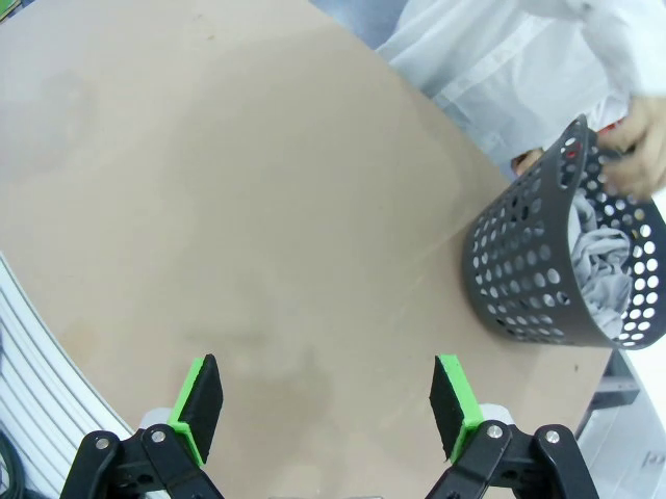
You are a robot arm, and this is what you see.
[INFO] depth order pixel (x=95, y=373) vs pixel (x=412, y=467) - farther: Pixel (x=412, y=467)
[INFO] depth at pixel (x=303, y=100): 18.6 inches
[INFO] viewer distance to pixel (x=469, y=49): 18.1 inches
[INFO] estimated 3D distance, pixel (x=303, y=100) to pixel (x=564, y=63): 14.6 inches
[INFO] pixel (x=56, y=28) distance to camera: 15.9 inches
[INFO] pixel (x=564, y=63) depth from viewpoint: 15.8 inches
[INFO] depth of pixel (x=39, y=355): 16.8 inches
[INFO] estimated 3D distance, pixel (x=469, y=49) to pixel (x=39, y=355): 30.6 inches
